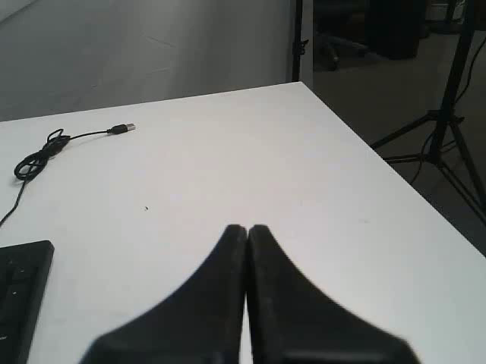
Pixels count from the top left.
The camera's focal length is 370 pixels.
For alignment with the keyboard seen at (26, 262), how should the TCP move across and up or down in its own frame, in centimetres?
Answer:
18.0 cm to the left / 11.2 cm down
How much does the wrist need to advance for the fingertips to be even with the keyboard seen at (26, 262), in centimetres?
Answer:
~16.9 cm
